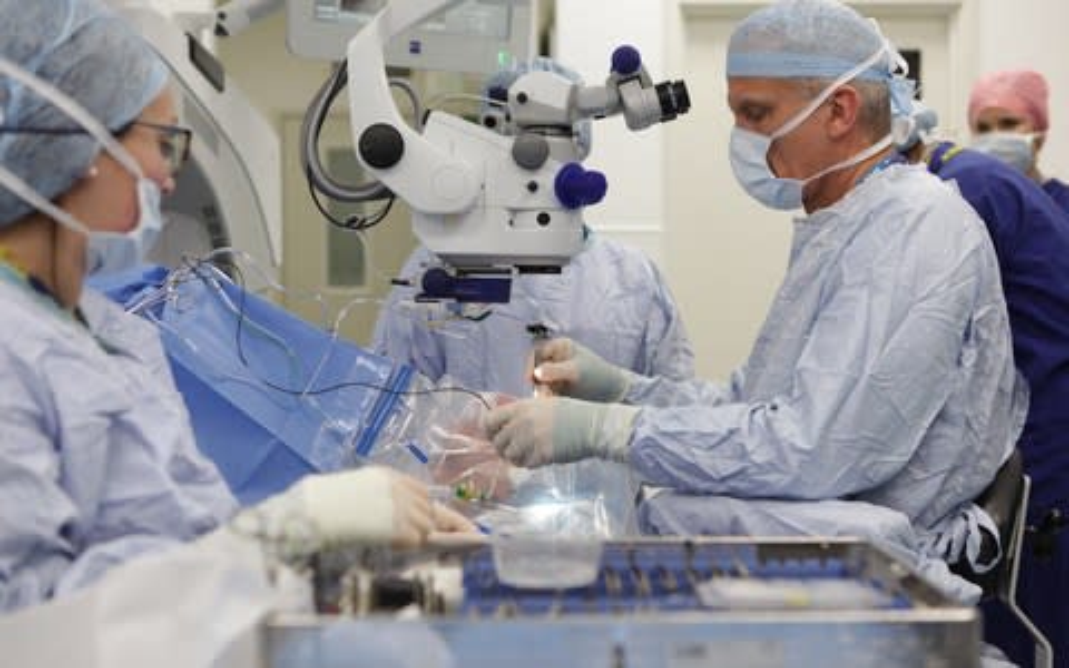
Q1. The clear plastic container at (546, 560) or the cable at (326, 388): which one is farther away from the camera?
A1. The cable.

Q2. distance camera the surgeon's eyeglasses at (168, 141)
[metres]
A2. 1.725 m.

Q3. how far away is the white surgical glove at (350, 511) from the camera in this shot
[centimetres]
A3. 157.3 cm.

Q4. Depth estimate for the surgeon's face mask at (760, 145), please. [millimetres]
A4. 2283 mm.

